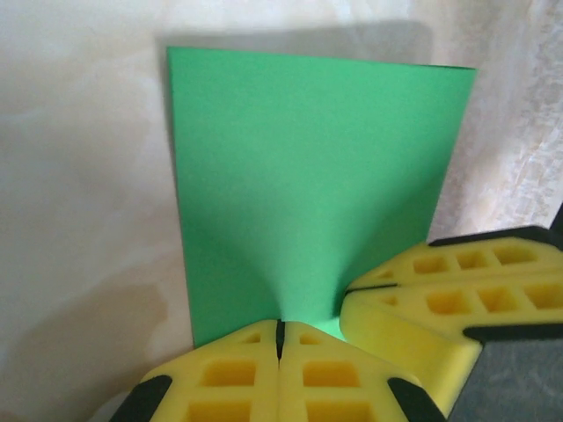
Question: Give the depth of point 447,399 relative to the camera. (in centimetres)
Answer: I'd say 8.3 centimetres.

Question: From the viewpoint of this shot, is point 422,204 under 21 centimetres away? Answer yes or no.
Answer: Yes

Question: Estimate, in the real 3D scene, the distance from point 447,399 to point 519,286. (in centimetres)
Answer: Roughly 3.4 centimetres.

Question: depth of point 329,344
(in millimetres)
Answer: About 77 millimetres.

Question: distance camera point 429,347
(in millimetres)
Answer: Somewhere near 83 millimetres.

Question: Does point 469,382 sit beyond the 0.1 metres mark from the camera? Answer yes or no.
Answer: No

